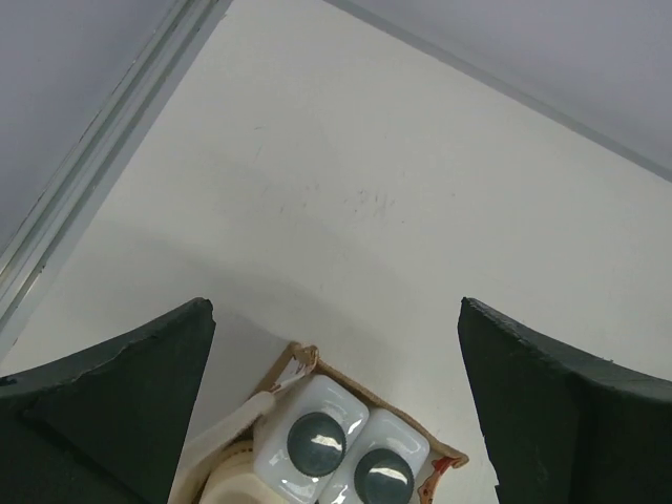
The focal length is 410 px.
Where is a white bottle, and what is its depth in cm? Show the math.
Location: (307, 435)
Edge pixels: (270, 486), (338, 384)
Span in pixels = sqrt((338 - 270)**2 + (486 - 384)**2) = 123 px
True span ~ 7.5 cm
Distance = focal length * true span / span in pixels = 410 * 7.5 / 123 = 25.0 cm
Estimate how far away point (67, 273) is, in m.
0.402
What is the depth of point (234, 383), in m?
0.409
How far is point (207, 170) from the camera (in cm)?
45.5
